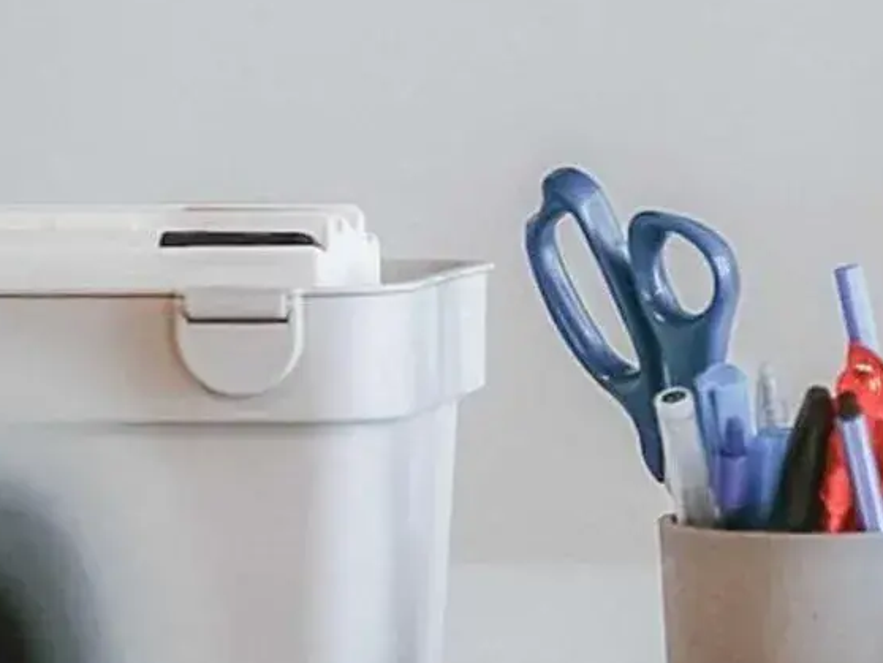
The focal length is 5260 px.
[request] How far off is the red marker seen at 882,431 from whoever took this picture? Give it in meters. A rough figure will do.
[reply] 1.46
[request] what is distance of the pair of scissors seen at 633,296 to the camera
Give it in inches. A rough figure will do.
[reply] 59
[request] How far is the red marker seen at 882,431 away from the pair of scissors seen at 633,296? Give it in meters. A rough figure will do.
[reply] 0.09
